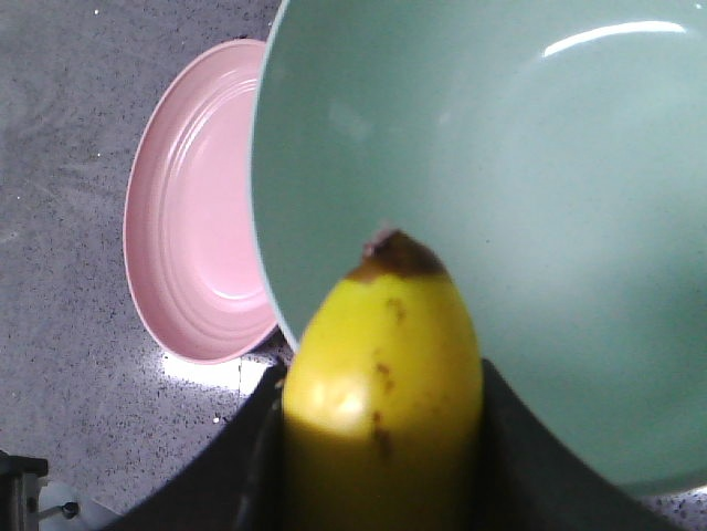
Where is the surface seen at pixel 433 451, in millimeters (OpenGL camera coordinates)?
(11, -30, -82)

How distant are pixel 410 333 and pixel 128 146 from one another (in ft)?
1.469

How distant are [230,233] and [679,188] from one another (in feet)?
0.853

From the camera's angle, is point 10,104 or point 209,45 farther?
point 10,104

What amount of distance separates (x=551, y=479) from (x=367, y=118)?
0.181m

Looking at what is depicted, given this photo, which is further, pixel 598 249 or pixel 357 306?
pixel 598 249

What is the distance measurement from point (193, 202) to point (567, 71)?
0.268 m

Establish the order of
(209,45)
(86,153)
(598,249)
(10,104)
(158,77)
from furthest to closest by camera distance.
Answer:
(10,104) > (86,153) > (158,77) > (209,45) > (598,249)

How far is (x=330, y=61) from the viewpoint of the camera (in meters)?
0.215

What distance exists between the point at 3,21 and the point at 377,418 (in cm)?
90.0

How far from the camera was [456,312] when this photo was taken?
0.096m

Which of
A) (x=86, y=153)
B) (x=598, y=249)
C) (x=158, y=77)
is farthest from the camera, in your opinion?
(x=86, y=153)

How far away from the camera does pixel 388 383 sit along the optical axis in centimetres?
8.4

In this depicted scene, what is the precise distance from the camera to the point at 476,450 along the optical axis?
80 mm

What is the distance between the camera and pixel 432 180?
238 mm

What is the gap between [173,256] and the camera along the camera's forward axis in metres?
0.390

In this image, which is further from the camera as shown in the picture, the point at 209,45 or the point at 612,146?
the point at 209,45

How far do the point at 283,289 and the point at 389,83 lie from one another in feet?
0.325

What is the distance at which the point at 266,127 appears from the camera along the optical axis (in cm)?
21.0

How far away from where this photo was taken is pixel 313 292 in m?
0.198

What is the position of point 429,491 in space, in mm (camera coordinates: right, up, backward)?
(11, -36, -82)

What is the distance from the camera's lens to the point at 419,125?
235 mm

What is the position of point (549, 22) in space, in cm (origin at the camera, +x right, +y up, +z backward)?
(7.5, 9.1, -21.4)
